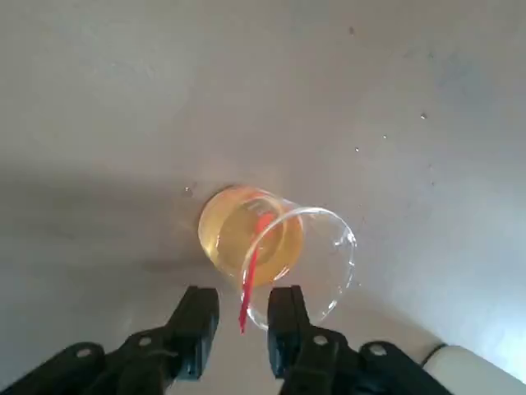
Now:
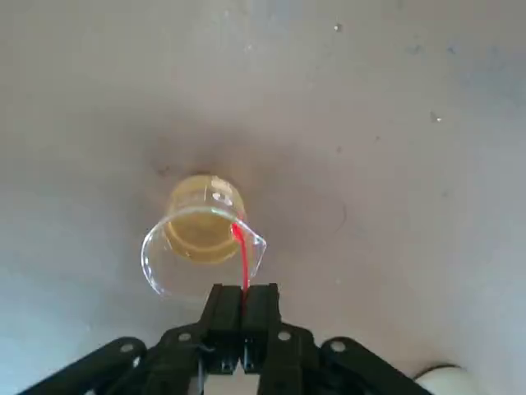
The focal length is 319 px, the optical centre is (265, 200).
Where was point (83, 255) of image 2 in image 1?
[85, 317]
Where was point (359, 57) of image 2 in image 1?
[366, 62]
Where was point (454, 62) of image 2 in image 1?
[431, 68]
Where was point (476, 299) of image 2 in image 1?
[457, 276]
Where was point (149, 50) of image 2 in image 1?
[172, 50]
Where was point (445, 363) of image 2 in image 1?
[441, 343]
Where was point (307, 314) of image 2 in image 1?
[335, 327]
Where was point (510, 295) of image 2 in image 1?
[478, 266]
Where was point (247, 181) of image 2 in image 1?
[277, 192]
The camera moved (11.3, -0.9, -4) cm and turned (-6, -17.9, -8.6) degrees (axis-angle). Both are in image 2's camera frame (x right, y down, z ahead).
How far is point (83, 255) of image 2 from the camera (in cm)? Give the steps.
Same point in image 1: (85, 317)
Lens distortion: small
Corrected for the turn = (85, 317) rotated by (6, 17.9, 8.6) degrees = (192, 252)
Disparity in x = 192 - 83 = 109 px
Pixels from centre = 192 - 265 = -73 px
Depth = (focal length × move right - pixels from centre × move ahead) / disparity = (319 × 11.3 - (-73) × (-4)) / 109 = (3604.7 - 292) / 109 = 3312.7 / 109 = 30.4 cm
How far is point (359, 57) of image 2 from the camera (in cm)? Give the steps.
Same point in image 1: (366, 62)
Lens distortion: small
Corrected for the turn = (366, 62) rotated by (6, 17.9, 8.6) degrees = (532, 19)
Disparity in x = 532 - 359 = 173 px
Pixels from centre = 532 - 265 = 267 px
Depth = (focal length × move right - pixels from centre × move ahead) / disparity = (319 × 11.3 - 267 × (-4)) / 173 = (3604.7 - (-1068)) / 173 = 4672.7 / 173 = 27.0 cm
